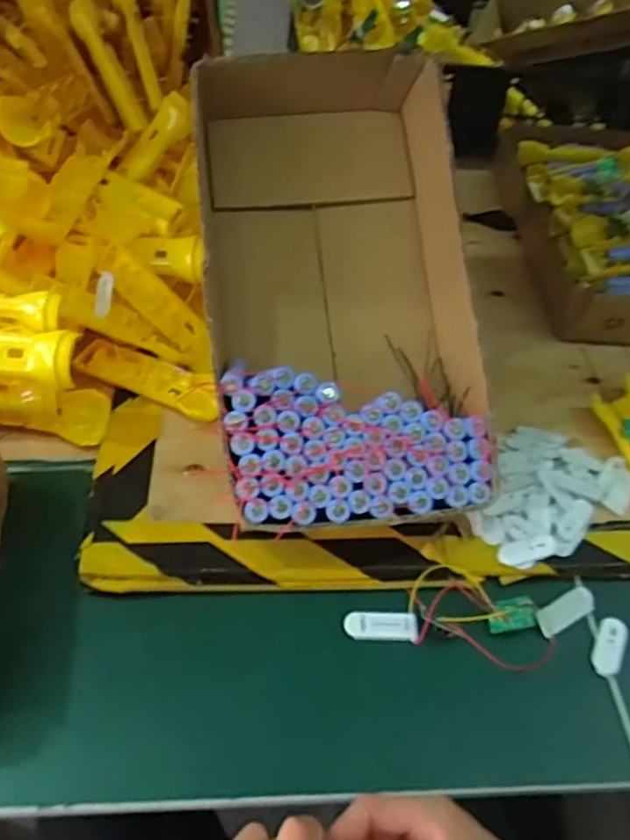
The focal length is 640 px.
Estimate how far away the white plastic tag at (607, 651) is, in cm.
51.5
